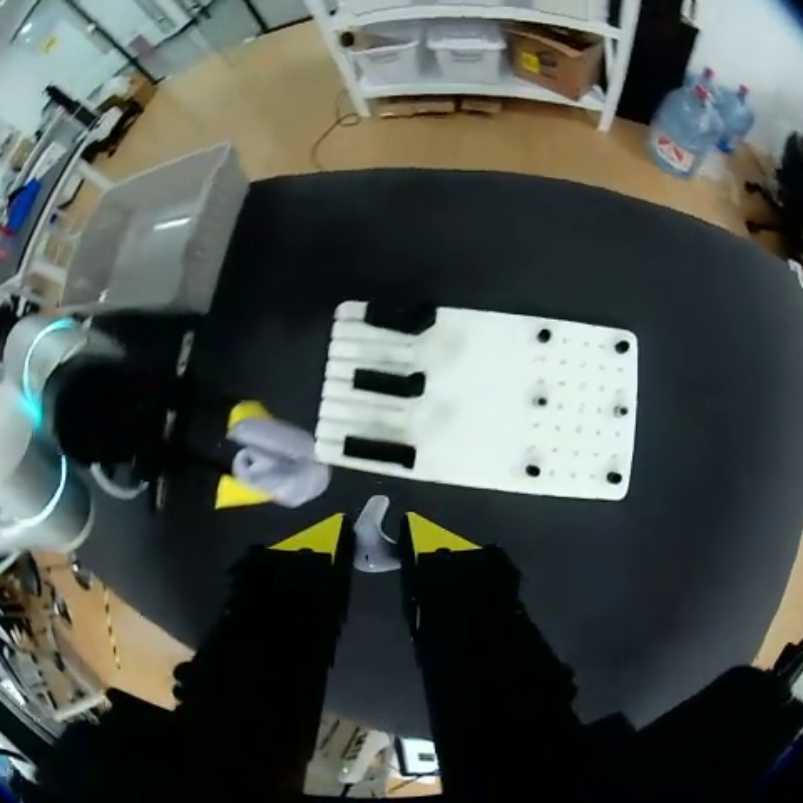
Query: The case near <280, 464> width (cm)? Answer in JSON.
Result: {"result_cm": 5.9}
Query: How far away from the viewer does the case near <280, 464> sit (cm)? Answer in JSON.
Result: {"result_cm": 17.5}
